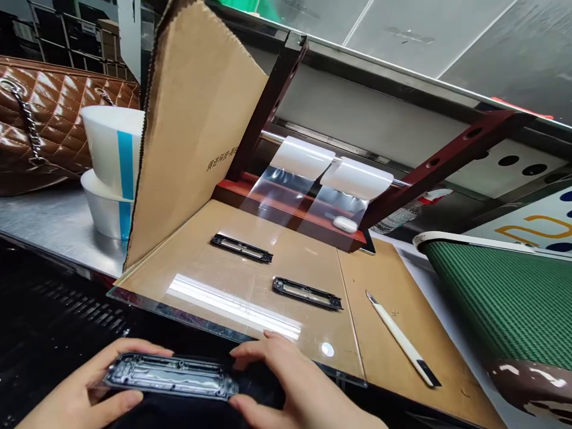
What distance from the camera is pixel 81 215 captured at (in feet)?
0.833

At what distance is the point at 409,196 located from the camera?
454 mm

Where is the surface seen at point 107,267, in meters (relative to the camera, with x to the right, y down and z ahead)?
(-0.246, 0.099, 0.213)

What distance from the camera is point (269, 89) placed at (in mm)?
323

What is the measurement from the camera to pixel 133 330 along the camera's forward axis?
1.429 ft

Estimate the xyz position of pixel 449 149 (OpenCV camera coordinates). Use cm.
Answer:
(29.2, -16.0, 40.8)

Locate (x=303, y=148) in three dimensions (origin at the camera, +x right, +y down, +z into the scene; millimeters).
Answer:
(32, -178, 388)

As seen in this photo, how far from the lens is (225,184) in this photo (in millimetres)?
437

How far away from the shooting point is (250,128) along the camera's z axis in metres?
0.372

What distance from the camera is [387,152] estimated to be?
566 mm

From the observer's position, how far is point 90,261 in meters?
0.209

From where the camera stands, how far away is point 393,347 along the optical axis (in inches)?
13.10
